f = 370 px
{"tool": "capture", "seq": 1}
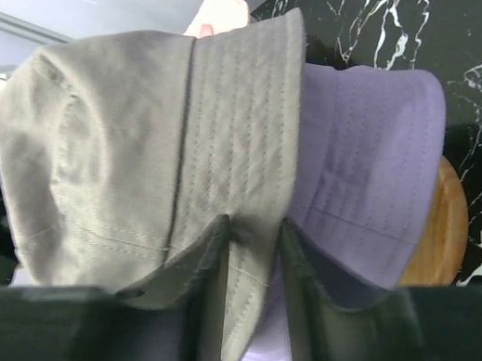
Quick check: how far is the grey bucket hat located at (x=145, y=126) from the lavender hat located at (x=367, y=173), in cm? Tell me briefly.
Somewhere around 9.1 cm.
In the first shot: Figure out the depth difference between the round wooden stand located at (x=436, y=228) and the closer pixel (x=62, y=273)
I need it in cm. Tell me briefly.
Roughly 6.2 cm farther from the camera.
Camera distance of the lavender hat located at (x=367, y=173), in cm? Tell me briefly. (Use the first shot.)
The camera is 14.6 cm from the lavender hat located at (x=367, y=173).
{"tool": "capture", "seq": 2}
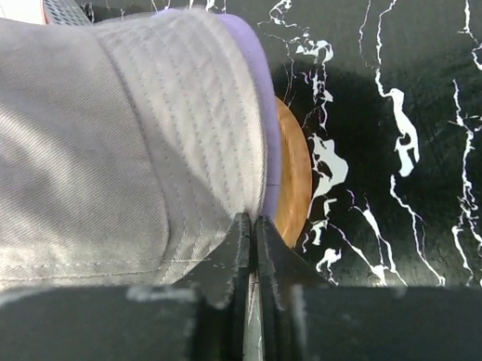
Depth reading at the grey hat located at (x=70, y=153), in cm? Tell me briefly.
Maybe 12.9 cm.
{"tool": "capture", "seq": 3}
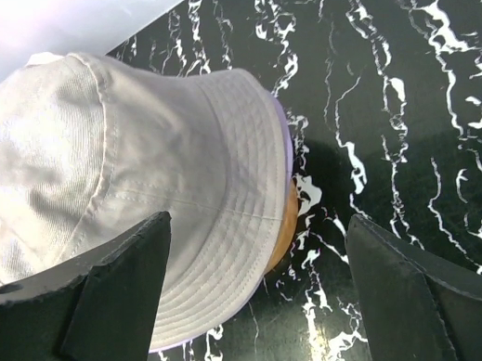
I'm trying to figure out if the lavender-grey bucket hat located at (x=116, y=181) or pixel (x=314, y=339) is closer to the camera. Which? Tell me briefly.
Closer: the lavender-grey bucket hat located at (x=116, y=181)
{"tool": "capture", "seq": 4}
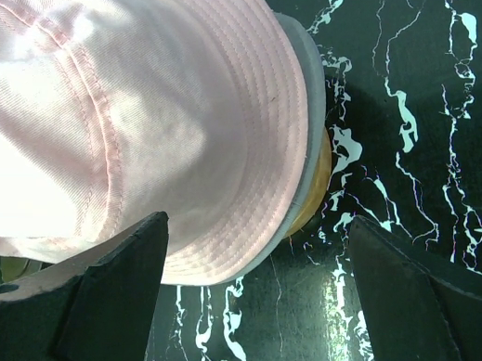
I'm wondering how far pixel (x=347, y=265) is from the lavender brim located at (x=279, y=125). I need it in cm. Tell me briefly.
14.1 cm or so.
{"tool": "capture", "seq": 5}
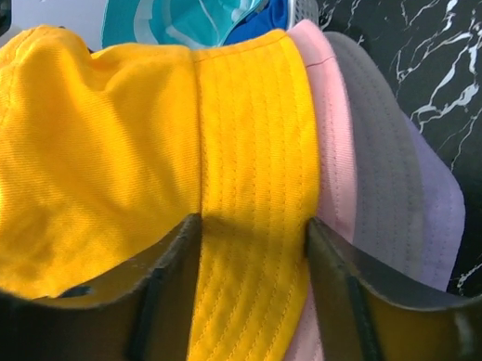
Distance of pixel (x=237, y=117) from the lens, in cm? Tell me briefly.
Estimated at 14.1 cm.
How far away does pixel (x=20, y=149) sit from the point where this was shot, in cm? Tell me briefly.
It's 13.3 cm away.
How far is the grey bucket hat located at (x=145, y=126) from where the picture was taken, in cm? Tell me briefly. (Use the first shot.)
It's 14.5 cm away.
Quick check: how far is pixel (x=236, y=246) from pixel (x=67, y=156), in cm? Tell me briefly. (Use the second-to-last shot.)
Straight line: 12.4 cm.
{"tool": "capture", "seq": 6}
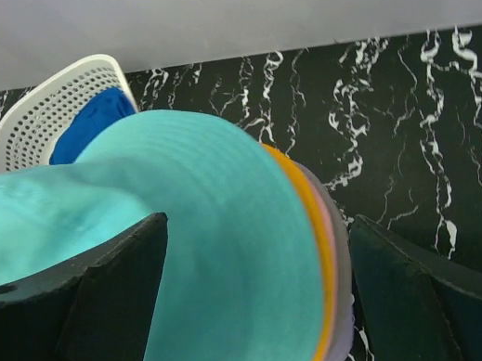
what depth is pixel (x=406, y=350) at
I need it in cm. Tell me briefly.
Depth: 9.0 cm.
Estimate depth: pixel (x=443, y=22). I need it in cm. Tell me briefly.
45.9 cm, roughly.
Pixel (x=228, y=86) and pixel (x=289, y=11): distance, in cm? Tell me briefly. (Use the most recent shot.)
Roughly 14.2 cm in a straight line.
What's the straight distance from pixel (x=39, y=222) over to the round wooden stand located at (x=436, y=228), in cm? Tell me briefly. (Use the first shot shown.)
Just about 23.3 cm.
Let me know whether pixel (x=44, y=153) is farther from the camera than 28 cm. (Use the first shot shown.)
No
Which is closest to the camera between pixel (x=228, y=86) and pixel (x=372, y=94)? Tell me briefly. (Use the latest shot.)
Pixel (x=372, y=94), it seems.
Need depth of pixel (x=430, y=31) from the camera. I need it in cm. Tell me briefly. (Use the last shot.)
Maybe 47.0 cm.
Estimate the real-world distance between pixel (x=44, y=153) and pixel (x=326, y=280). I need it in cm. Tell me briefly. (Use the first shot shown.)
About 15.3 cm apart.
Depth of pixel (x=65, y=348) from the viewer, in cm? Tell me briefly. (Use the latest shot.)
About 7.5 cm from the camera.
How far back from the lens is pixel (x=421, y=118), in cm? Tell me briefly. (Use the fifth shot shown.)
It's roughly 31.4 cm from the lens.
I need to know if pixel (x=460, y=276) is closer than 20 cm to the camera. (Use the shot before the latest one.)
No
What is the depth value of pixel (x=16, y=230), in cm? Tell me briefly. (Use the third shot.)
19.8 cm.
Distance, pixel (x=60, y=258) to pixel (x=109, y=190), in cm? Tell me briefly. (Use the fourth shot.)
7.7 cm
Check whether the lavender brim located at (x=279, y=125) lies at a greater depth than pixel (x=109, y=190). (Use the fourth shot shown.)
Yes
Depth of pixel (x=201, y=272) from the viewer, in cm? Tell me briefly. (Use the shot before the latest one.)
I'd estimate 14.3 cm.
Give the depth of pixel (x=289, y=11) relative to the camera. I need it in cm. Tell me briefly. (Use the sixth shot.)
49.1 cm.
